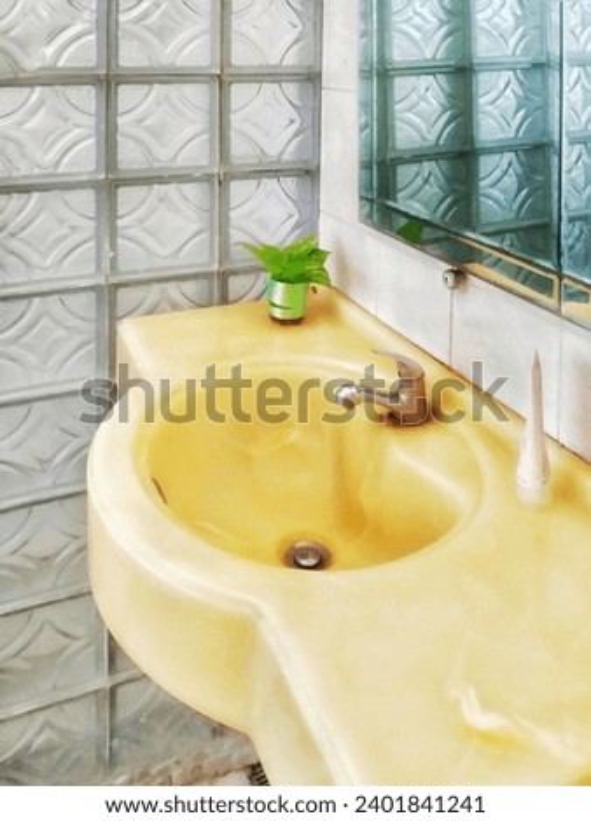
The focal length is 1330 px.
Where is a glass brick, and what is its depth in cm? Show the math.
Pixel: (165, 226)
Opposite edges: (118, 238), (210, 215)
Apparent span = √((210 − 118)² + (238 − 215)²) = 95 px
Real span ≈ 15.0 cm
Distance from the camera = focal length × real span ÷ apparent span = 1330 × 15.0 ÷ 95 = 210.0 cm
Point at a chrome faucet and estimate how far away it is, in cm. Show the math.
Pixel: (394, 399)
Opposite edges: (334, 393), (425, 392)
Apparent span = √((425 − 334)² + (393 − 392)²) = 91 px
Real span ≈ 12.3 cm
Distance from the camera = focal length × real span ÷ apparent span = 1330 × 12.3 ÷ 91 = 179.8 cm
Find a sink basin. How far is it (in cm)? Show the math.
Pixel: (306, 472)
Opposite edges: (139, 448), (478, 493)
Apparent span = √((478 − 139)² + (493 − 448)²) = 342 px
Real span ≈ 48.5 cm
Distance from the camera = focal length × real span ÷ apparent span = 1330 × 48.5 ÷ 342 = 188.6 cm
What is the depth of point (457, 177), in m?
1.86
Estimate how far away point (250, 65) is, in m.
2.06
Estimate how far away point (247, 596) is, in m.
1.44
